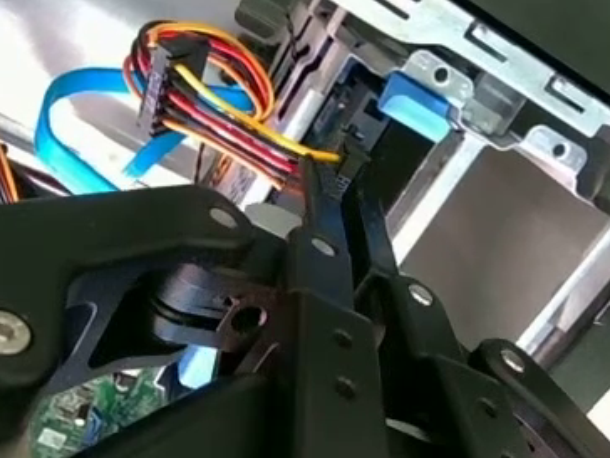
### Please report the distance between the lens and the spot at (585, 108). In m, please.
0.148 meters

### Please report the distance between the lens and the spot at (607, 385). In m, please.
0.173 meters

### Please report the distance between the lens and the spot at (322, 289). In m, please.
0.115 meters

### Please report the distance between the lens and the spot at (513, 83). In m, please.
0.145 meters

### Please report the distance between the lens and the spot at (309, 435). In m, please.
0.074 meters

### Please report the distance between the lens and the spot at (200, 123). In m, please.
0.162 meters

